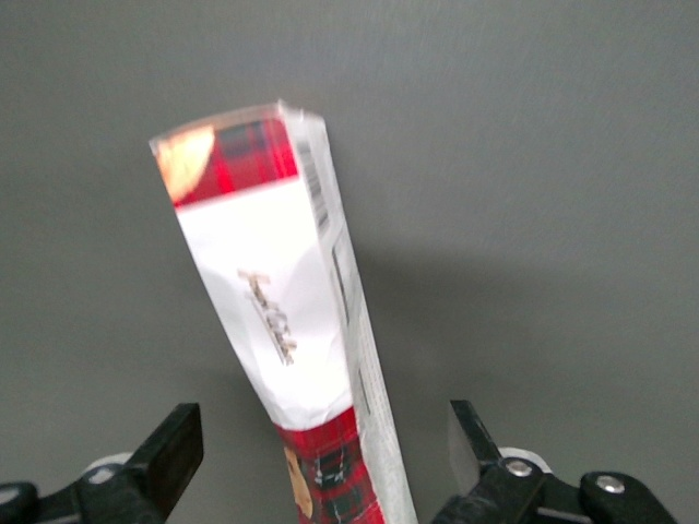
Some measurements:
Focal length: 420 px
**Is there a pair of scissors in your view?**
No, I don't see any scissors.

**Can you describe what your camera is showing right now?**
A long white packet with red tartan ends and a barcode on its side stands out against a plain backdrop, with two black gripper fingers at the bottom of the view.

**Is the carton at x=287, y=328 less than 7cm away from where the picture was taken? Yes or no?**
No.

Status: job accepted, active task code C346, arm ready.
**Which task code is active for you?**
C346

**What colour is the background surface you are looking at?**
Grey

